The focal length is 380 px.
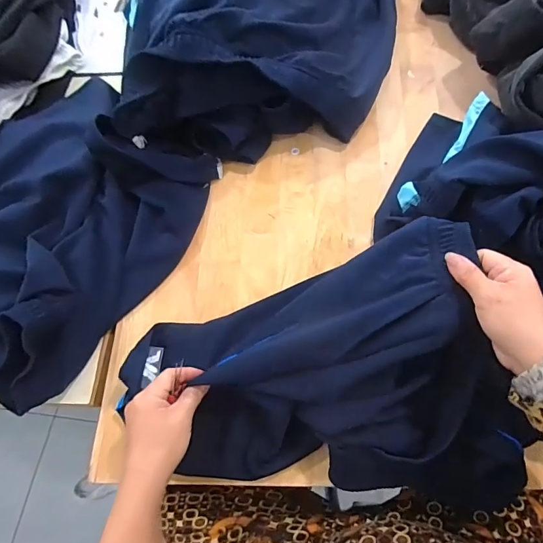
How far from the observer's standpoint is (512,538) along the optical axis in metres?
0.370

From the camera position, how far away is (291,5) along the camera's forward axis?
571mm

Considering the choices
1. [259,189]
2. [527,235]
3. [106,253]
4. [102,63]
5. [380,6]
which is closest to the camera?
[527,235]

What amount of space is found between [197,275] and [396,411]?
0.306 metres

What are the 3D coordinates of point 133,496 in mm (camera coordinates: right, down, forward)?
(-119, 200, 353)

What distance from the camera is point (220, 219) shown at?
0.553m

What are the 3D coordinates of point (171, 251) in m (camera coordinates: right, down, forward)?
(-0.130, -0.027, 0.537)

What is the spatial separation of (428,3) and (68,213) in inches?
25.39

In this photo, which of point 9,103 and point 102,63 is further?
point 102,63

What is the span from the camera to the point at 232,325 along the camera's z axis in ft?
1.596

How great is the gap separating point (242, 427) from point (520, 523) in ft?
1.061

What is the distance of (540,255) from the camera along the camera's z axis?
0.370 meters

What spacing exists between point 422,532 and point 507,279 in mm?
268

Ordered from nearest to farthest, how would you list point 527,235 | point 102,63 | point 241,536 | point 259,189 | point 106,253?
point 527,235
point 241,536
point 106,253
point 259,189
point 102,63

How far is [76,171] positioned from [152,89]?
0.147 metres

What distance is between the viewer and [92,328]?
50.2 centimetres

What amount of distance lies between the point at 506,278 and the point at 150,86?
0.477m

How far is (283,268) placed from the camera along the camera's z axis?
51.2 cm

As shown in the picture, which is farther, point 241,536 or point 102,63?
point 102,63

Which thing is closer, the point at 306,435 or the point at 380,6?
the point at 306,435

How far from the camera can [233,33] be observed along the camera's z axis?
49.9cm

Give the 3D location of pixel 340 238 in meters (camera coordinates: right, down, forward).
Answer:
(0.097, -0.044, 0.514)

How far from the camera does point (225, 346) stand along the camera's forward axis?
1.548ft
